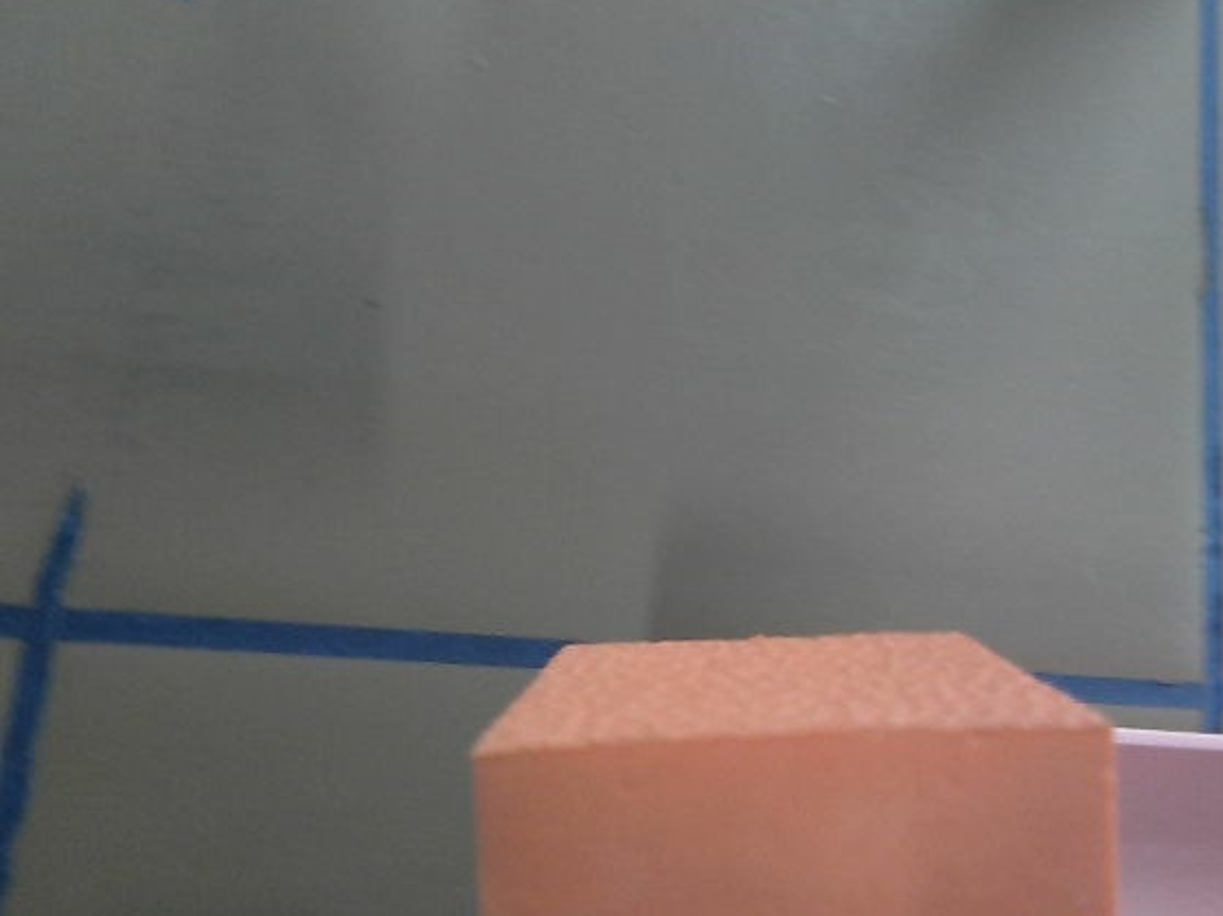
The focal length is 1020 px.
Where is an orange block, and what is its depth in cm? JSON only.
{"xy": [844, 800], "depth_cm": 13.7}
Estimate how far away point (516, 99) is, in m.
0.355
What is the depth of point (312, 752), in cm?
30.9
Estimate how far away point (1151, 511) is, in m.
0.393
